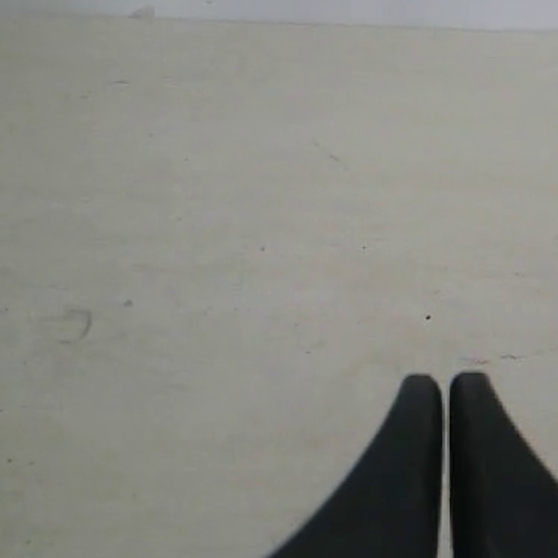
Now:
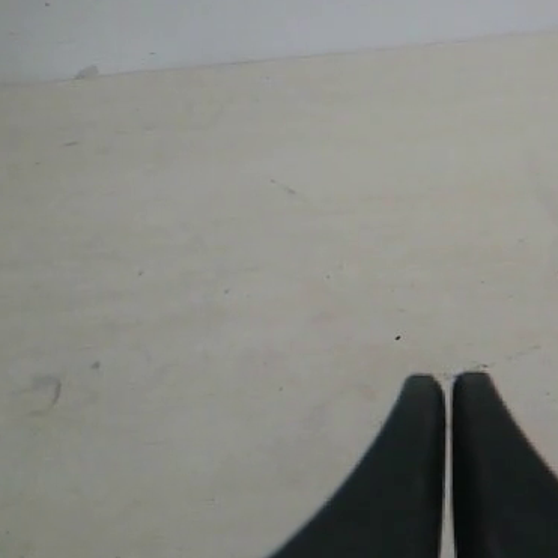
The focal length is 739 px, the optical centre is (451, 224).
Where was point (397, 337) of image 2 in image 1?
[427, 317]
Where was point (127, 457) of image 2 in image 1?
[151, 398]
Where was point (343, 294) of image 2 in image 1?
[377, 266]
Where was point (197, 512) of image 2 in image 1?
[216, 461]
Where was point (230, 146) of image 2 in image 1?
[278, 105]
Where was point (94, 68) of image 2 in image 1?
[149, 10]
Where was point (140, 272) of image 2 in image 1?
[179, 218]
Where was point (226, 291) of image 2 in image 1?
[262, 247]
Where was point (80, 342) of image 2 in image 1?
[114, 278]
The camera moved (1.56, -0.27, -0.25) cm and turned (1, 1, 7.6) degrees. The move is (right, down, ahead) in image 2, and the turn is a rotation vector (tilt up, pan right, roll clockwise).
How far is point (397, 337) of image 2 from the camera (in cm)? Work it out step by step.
In image 1: (427, 317)
Lens distortion: small
Without the rotation = (427, 317) rotated by (-1, -1, -7.6) degrees = (427, 333)
Disparity in x = 427 − 397 = 30 px
Pixels from centre = 427 − 451 = -24 px
Depth = (focal length × move right − pixels from centre × move ahead) ÷ disparity = (739 × 1.56 − (-24) × (-0.25)) ÷ 30 = (1152.84 − 6) ÷ 30 = 1146.84 ÷ 30 = 38.2 cm
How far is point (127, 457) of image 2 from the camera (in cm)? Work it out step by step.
In image 1: (151, 398)
Lens distortion: small
Without the rotation = (151, 398) rotated by (-1, -1, -7.6) degrees = (161, 452)
Disparity in x = 161 − 127 = 34 px
Pixels from centre = 161 − 451 = -290 px
Depth = (focal length × move right − pixels from centre × move ahead) ÷ disparity = (739 × 1.56 − (-290) × (-0.25)) ÷ 34 = (1152.84 − 72.5) ÷ 34 = 1080.34 ÷ 34 = 31.8 cm
